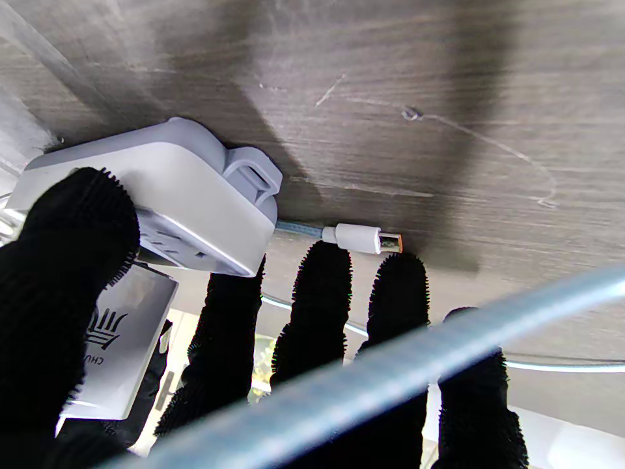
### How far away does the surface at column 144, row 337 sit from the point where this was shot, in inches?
I'd estimate 5.2 in.

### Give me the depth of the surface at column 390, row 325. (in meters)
0.107 m, roughly.

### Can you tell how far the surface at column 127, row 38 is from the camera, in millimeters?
I'd say 75 mm.

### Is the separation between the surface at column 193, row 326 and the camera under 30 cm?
no

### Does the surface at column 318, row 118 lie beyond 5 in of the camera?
no

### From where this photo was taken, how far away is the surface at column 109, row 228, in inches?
Depth: 2.9 in.

